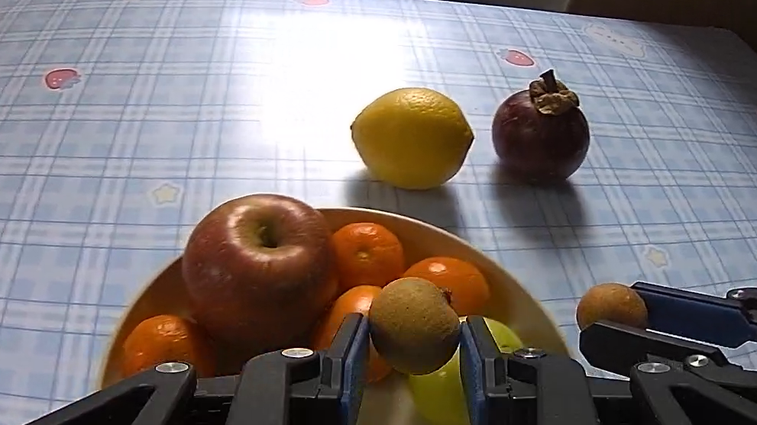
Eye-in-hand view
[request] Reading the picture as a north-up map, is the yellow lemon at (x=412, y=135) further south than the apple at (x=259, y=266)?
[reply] No.
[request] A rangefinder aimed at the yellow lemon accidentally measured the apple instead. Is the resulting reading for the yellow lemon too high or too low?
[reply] Too low.
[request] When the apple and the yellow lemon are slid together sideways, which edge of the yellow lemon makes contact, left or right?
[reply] Left.
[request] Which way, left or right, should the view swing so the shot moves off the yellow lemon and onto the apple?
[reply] Left.
